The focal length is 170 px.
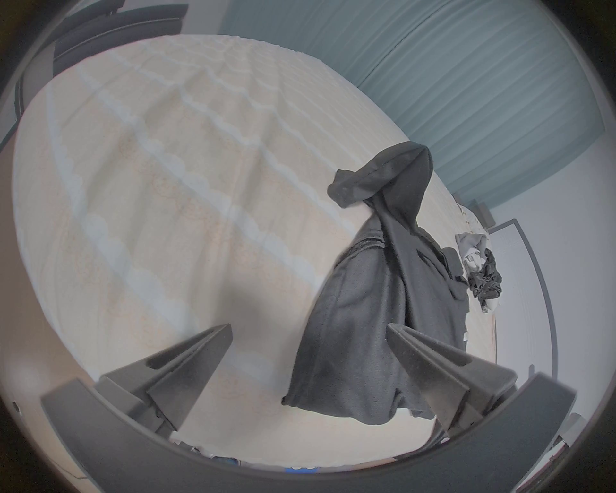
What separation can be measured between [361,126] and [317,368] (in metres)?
0.491

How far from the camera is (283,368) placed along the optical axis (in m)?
0.090

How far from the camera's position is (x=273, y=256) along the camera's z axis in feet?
0.384

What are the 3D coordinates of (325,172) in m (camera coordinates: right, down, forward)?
(0.022, -0.089, 0.189)

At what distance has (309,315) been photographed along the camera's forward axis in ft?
0.375

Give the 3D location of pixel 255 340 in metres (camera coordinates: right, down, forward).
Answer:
(-0.031, 0.057, 0.091)

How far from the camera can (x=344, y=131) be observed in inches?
11.10

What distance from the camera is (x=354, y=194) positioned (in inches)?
7.07

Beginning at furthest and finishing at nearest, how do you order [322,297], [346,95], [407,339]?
[346,95] > [322,297] > [407,339]

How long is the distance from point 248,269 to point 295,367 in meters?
0.071

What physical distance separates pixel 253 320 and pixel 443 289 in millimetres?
331

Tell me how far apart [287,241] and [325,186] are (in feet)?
0.285

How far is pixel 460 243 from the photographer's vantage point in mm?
494

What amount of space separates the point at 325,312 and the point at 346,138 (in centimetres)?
29.9

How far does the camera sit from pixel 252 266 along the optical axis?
0.106 meters

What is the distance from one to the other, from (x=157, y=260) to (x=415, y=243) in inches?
12.17

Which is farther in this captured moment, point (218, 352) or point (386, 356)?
point (386, 356)

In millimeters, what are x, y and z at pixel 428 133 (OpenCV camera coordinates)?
(1018, -952, 1031)

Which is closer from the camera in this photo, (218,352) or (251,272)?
(218,352)

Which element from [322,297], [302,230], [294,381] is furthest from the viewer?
[302,230]

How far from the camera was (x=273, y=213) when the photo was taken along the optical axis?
130 mm

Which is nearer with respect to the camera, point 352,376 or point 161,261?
point 161,261

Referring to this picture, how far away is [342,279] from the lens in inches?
5.41
